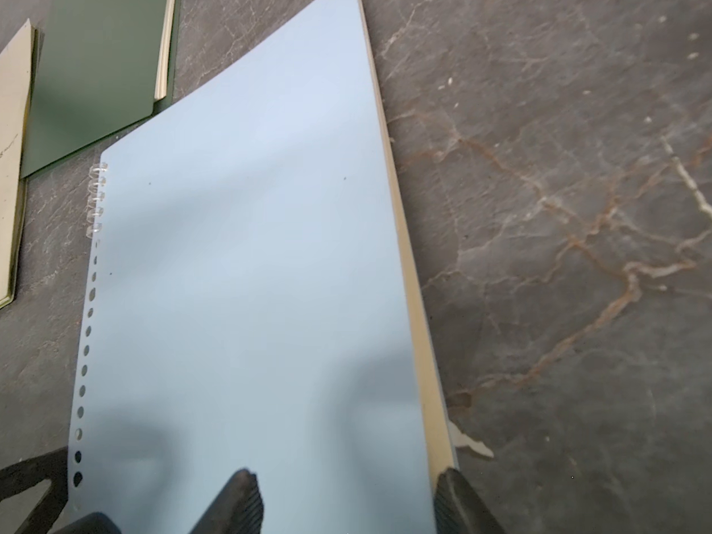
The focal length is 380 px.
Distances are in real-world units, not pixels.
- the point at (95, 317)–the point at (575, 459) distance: 241 mm
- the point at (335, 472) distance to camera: 125 mm
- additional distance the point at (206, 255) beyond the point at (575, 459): 74 mm
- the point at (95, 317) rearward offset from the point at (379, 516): 102 mm
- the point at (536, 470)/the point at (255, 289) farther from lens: the point at (255, 289)
